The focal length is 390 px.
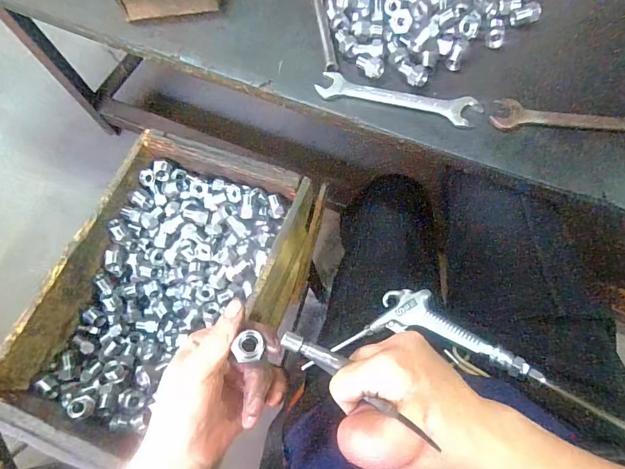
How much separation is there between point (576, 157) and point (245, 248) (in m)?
0.379

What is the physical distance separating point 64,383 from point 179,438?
0.934 ft

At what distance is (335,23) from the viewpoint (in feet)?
1.496

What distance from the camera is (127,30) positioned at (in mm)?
507

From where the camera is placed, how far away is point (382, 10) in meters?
0.445

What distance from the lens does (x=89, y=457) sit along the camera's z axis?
15.17 inches

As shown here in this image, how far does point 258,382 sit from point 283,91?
32.2cm

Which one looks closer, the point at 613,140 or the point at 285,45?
the point at 613,140

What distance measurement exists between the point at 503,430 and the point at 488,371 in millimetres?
179

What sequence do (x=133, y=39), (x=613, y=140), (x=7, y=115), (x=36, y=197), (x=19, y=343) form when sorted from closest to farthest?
1. (x=613, y=140)
2. (x=19, y=343)
3. (x=133, y=39)
4. (x=7, y=115)
5. (x=36, y=197)

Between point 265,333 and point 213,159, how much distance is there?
27.8 centimetres

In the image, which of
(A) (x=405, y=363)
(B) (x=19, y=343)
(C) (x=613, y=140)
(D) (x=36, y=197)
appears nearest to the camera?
(A) (x=405, y=363)

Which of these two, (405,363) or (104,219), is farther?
(104,219)

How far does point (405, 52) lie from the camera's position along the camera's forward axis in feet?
1.403

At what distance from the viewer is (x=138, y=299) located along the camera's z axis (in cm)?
52.0

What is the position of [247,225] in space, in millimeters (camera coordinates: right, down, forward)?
(-81, -12, 495)

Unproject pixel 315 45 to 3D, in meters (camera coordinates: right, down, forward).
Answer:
(0.004, -0.222, 0.457)

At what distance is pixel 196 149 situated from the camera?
0.495m

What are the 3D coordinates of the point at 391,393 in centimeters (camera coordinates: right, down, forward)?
(4.6, 9.2, 22.2)

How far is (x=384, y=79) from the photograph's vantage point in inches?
17.23

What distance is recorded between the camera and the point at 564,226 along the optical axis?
0.383 m

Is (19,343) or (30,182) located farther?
(30,182)

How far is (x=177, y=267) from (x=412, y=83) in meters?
0.358
